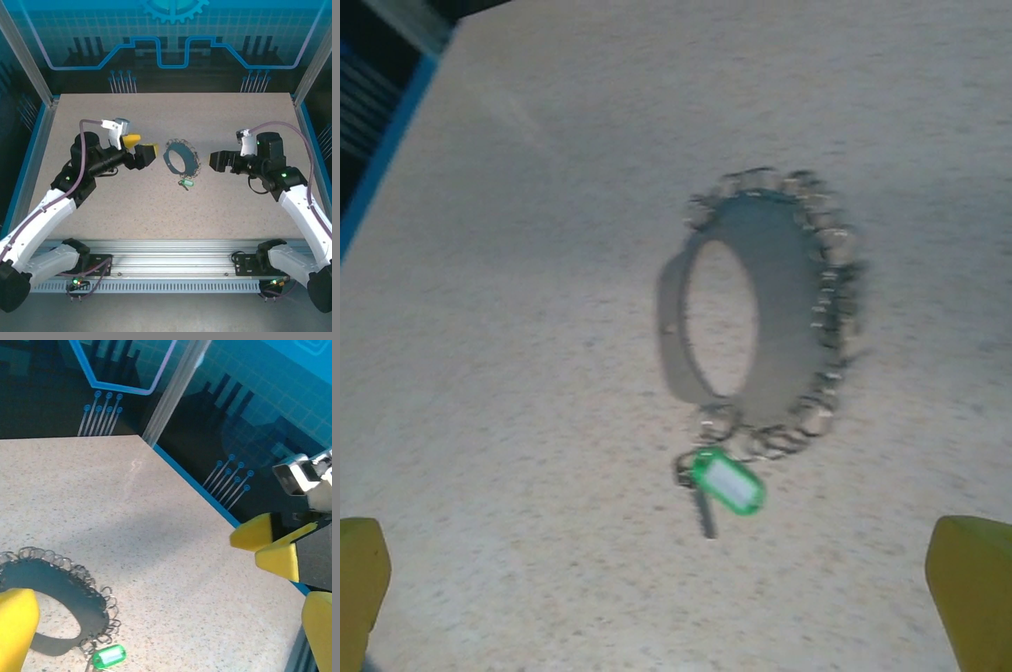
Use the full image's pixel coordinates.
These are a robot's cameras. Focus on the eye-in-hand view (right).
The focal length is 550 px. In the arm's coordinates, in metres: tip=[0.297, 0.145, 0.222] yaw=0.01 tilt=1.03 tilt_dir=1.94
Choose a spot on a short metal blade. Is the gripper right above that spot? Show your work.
Short metal blade: pixel (705, 519)
Going straight down, the gripper lands at: (885, 587)
Gap right in the image ≈ -0.091 m
Gap up in the image ≈ 0.040 m
Image right, in the arm's axes = (cos(yaw), sin(yaw)) = (cos(0.01), sin(0.01)) = (1.000, 0.010)
Image up, in the arm's axes = (-sin(yaw), cos(yaw)) = (-0.010, 1.000)
Move = gap right × image right + gap up × image up = -0.091 × (1.000, 0.010) + 0.040 × (-0.010, 1.000) = (-0.091, 0.039) m
New position = tip + move = (0.297, 0.145) + (-0.091, 0.039) = (0.206, 0.184) m
Distance to move = √((-0.091)² + 0.039²) = 0.099 m
Lined up (within 0.02 m)? 0.099 ≥ 0.02, so no
